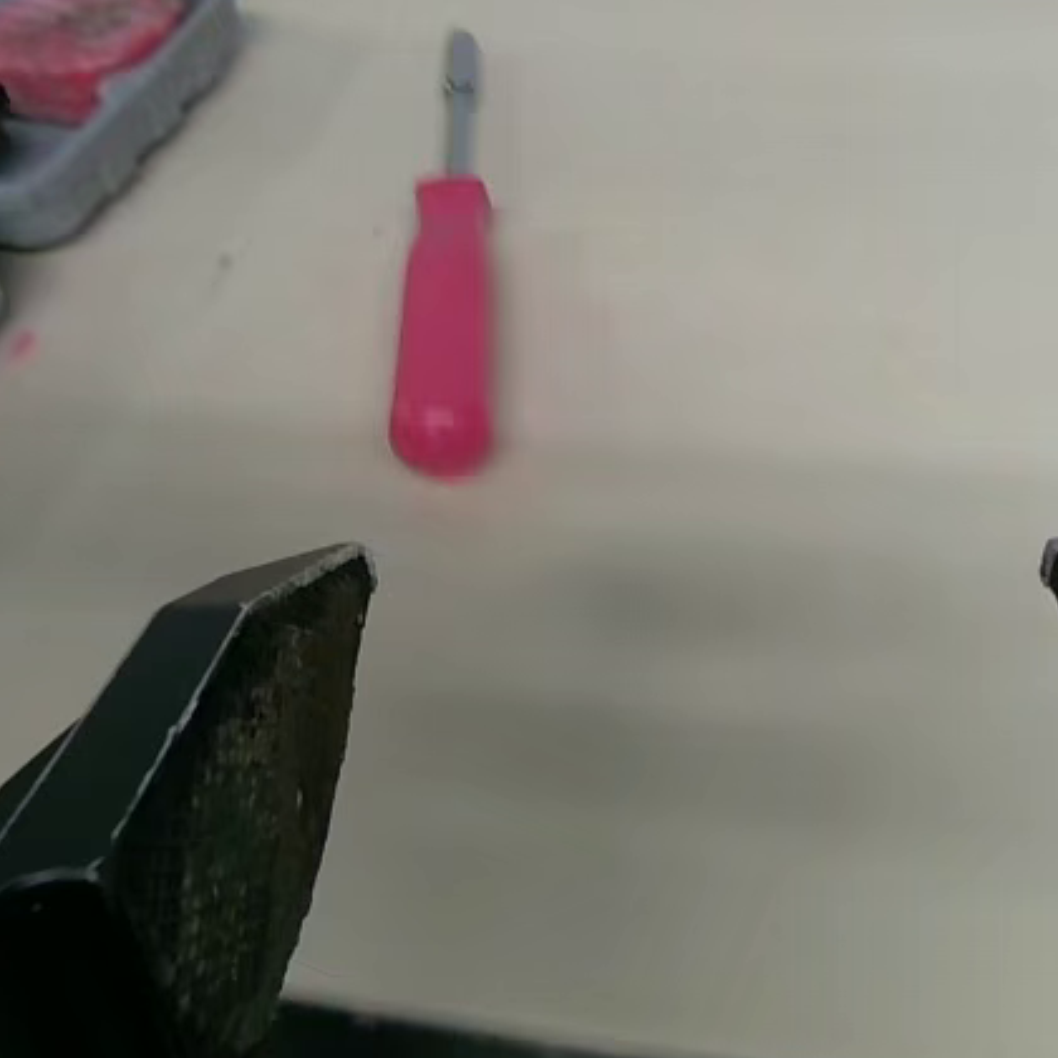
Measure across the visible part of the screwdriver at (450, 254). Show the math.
Physical size ≈ 2.0 cm
Edges: (409, 254), (492, 254)
Size in the image = 492 - 409 = 83 px
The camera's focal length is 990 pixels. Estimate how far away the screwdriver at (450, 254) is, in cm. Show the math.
Distance from the camera = focal length * physical size / size in the image = 990 * 2.0 / 83 = 23.9 cm
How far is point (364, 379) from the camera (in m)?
0.224
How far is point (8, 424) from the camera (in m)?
0.215
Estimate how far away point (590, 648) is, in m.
0.176
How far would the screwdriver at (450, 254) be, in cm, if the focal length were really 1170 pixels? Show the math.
Distance from the camera = focal length * physical size / size in the image = 1170 * 2.0 / 83 = 28.2 cm
